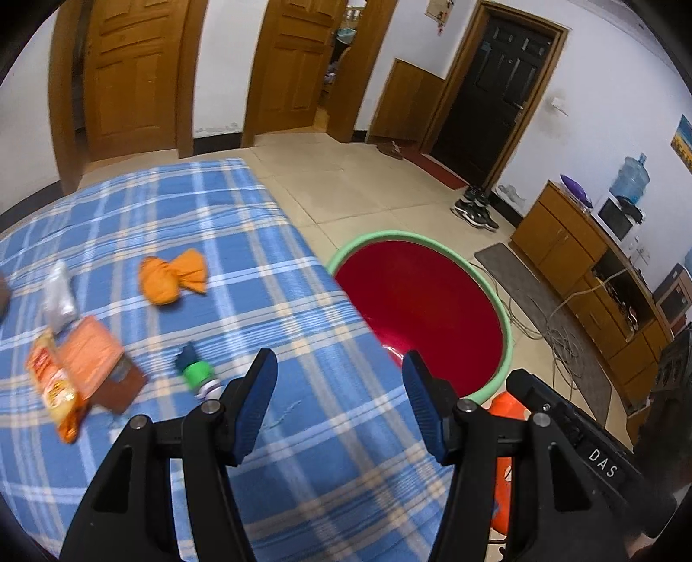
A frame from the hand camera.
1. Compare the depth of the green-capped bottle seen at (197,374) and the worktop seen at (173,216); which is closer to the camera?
The nearer one is the green-capped bottle.
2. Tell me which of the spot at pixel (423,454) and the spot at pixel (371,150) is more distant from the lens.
The spot at pixel (371,150) is further away.
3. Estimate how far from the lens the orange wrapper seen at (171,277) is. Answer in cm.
Maybe 18.8 centimetres.
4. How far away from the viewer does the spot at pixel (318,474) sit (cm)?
Roughly 14.4 centimetres from the viewpoint.
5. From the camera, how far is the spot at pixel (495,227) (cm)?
That's 169.8 centimetres.
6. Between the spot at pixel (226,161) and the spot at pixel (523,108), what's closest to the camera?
The closer one is the spot at pixel (226,161).
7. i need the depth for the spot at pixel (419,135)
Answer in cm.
I'd estimate 243.1 centimetres.
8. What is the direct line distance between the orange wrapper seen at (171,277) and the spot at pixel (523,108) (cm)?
It's about 269.3 centimetres.
